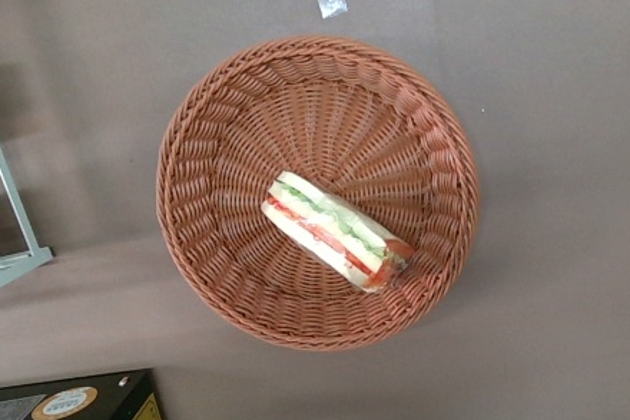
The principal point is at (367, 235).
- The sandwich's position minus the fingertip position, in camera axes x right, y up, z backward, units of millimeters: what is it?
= (-14, 55, -309)
